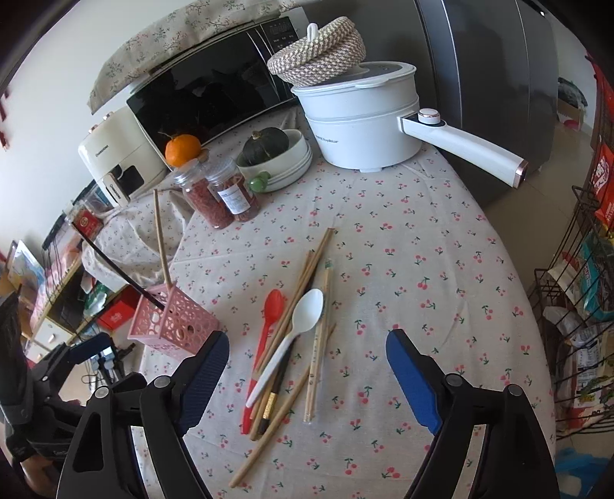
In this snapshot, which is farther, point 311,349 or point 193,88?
point 193,88

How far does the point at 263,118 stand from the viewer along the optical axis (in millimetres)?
549

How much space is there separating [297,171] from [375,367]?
0.368m

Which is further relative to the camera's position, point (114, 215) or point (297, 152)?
point (114, 215)

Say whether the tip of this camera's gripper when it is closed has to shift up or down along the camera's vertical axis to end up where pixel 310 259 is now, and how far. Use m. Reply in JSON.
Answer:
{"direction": "up", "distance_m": 0.051}

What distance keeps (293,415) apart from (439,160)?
47.3 cm

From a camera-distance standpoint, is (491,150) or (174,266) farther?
(174,266)

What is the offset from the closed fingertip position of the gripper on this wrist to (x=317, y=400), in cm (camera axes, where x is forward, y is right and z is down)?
(9.2, 0.9, 10.0)

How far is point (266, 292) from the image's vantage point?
329 mm

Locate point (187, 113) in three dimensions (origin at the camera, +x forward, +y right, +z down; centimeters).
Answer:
(43.0, -29.6, -38.3)

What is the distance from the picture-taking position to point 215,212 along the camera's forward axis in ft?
1.384

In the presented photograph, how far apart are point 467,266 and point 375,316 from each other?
0.133 m

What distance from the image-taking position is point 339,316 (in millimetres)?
272

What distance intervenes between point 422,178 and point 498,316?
0.868 ft

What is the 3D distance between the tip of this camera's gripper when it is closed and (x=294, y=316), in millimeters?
153

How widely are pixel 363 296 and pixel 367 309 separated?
1.7 centimetres

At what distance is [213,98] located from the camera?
0.430 metres

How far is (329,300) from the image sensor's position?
0.939 ft

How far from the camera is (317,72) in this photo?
26.6cm

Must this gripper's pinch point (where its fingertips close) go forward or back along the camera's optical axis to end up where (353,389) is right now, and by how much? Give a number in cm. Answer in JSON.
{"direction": "forward", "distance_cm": 8.8}

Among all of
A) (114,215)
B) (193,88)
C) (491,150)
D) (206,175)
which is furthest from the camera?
(114,215)

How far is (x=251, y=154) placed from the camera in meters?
0.417

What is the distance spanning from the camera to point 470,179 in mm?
485

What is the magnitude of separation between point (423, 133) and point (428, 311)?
0.256m

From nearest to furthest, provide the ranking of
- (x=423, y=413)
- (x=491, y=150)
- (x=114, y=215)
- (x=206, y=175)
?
(x=423, y=413)
(x=491, y=150)
(x=206, y=175)
(x=114, y=215)

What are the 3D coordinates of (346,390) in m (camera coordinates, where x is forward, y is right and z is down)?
(0.218, 0.039, 0.124)

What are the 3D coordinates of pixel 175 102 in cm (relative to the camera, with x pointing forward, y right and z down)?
(39.3, -32.0, -40.3)
